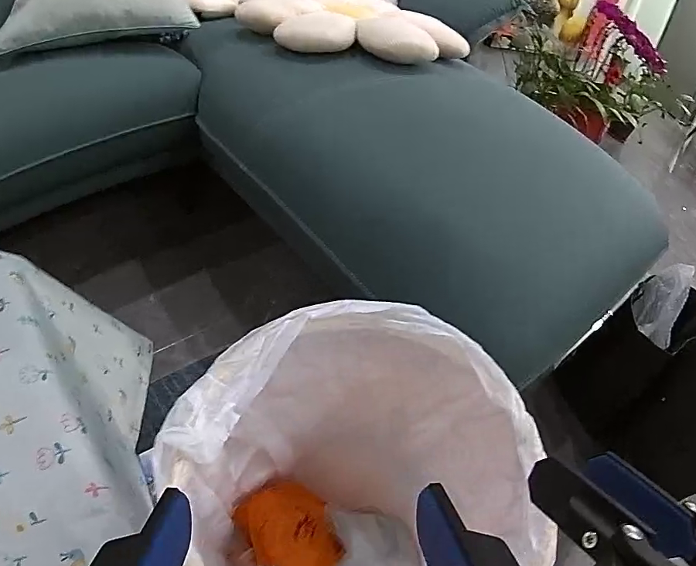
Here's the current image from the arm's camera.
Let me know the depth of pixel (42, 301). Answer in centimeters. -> Approximately 36.9 cm.
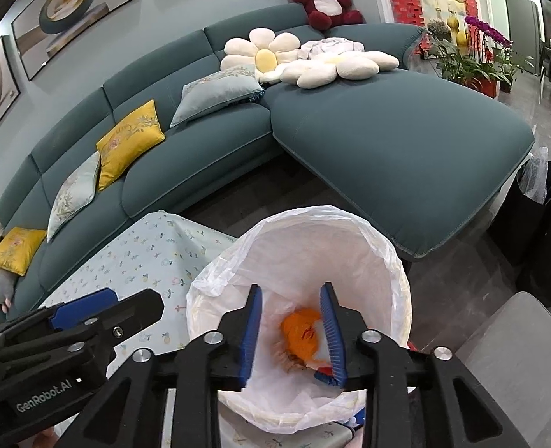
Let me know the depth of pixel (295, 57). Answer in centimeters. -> Approximately 116.4 cm.
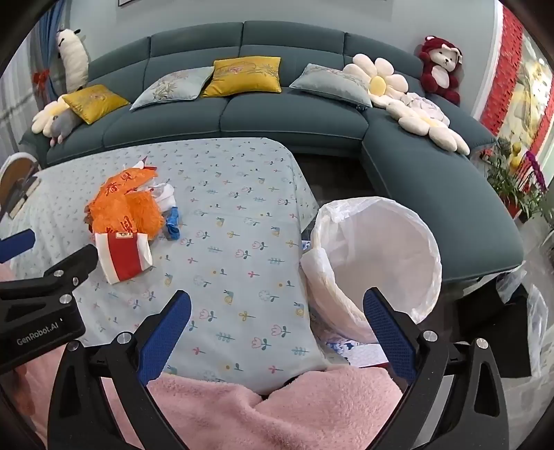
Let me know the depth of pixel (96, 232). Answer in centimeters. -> Approximately 24.5 cm.
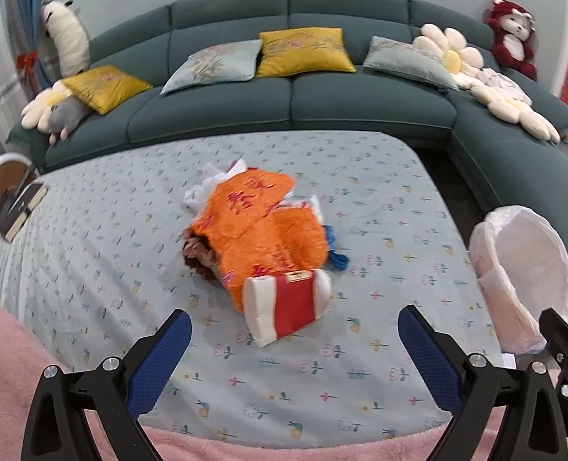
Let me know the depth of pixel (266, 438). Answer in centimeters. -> Approximately 19.0 cm.
